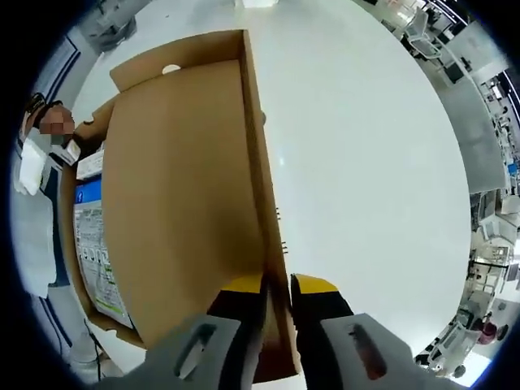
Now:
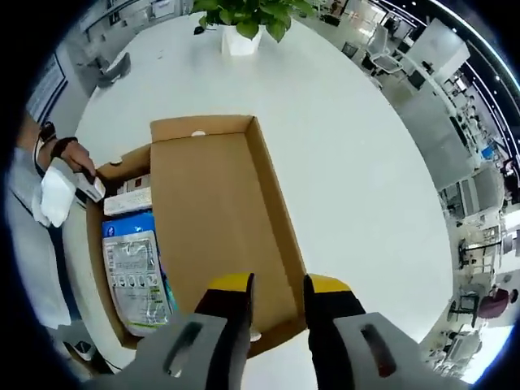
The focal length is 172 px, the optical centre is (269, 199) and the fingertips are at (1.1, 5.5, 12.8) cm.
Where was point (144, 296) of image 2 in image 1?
[101, 273]
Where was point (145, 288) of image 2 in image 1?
[101, 266]
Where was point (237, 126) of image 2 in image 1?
[222, 49]
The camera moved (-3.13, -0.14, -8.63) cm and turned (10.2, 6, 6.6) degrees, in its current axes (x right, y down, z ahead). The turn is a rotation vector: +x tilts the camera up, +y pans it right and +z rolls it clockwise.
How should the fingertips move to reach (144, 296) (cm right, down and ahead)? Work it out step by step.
Same point in image 1: (101, 273)
Lens distortion: too large to triangulate
Depth ~ 16.1 cm
Right of the camera ~ -17.4 cm
Down from the camera ~ 13.5 cm
From the fingertips = (right, down, depth) - fingertips = (-17.4, 13.5, 16.1) - (1.1, 5.5, 12.8) = (-18.5, 8.0, 3.3) cm
Would the fingertips close on that exact spot? no
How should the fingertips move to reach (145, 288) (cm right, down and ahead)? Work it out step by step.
Same point in image 1: (101, 266)
Lens distortion: too large to triangulate
Depth ~ 16.4 cm
Right of the camera ~ -17.0 cm
Down from the camera ~ 12.3 cm
From the fingertips = (right, down, depth) - fingertips = (-17.0, 12.3, 16.4) - (1.1, 5.5, 12.8) = (-18.1, 6.8, 3.6) cm
Would the fingertips close on that exact spot? no
